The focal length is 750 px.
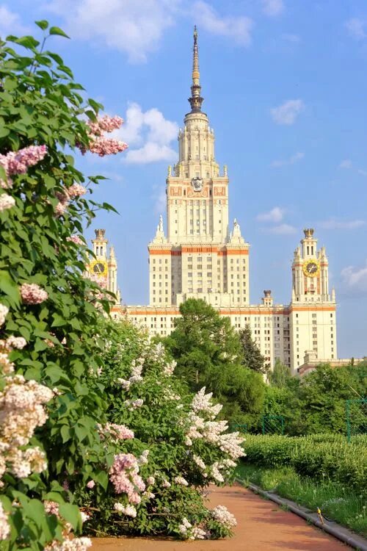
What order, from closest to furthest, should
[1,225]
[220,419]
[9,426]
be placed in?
[9,426]
[1,225]
[220,419]

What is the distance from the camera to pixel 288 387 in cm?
5153

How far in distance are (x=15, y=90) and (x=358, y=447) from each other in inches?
653

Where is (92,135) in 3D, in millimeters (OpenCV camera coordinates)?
(-851, -1302, 7012)

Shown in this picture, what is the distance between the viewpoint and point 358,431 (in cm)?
3125

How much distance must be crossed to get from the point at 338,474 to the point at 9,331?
13717 mm

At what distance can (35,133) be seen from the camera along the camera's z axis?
5.74 m

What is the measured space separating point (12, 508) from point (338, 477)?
563 inches

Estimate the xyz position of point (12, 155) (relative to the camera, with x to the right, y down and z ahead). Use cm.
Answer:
(-126, -89, 558)

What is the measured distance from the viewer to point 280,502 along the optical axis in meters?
18.3

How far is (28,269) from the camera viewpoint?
568 centimetres

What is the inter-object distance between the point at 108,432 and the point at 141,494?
4973mm

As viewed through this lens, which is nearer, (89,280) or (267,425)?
(89,280)

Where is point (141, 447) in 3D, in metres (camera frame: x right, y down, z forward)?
(-0.66, 2.69, 11.78)

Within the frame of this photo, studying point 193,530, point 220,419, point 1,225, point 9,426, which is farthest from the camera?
point 220,419

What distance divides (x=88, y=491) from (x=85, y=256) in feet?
17.1

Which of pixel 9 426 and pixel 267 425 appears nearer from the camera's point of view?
pixel 9 426

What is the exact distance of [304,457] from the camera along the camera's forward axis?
21391 mm

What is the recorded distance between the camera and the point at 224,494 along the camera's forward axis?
72.9 feet

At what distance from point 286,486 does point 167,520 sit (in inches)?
297

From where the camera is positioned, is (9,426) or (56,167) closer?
(9,426)

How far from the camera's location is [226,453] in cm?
1382

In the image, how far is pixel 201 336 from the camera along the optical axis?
4562 centimetres
